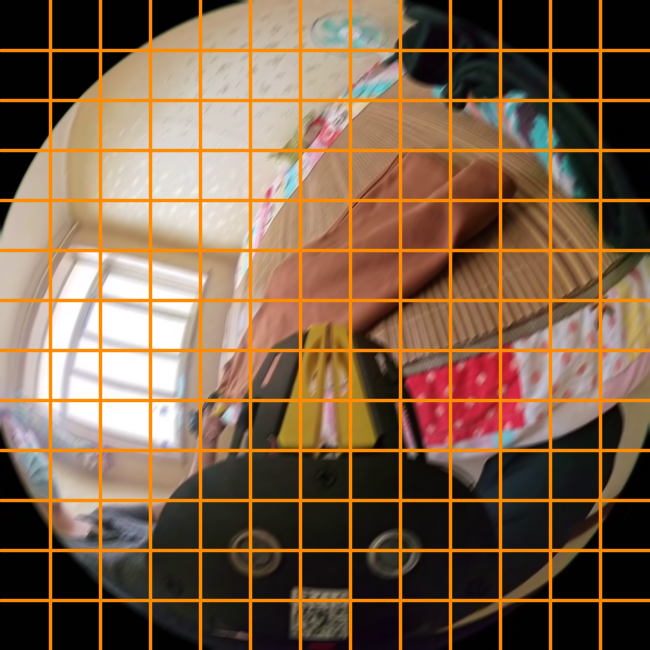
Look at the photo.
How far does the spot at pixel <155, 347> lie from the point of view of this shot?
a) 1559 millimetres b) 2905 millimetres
a
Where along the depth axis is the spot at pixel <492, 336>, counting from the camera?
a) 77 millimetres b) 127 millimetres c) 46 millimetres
b
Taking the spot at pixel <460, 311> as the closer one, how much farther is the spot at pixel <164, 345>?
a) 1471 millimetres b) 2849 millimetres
a
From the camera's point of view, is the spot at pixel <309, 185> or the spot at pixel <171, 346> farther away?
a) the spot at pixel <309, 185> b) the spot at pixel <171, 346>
b
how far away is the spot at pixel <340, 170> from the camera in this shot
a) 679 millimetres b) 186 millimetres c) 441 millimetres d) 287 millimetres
c
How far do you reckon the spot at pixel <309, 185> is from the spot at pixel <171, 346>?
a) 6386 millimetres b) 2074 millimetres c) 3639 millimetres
b
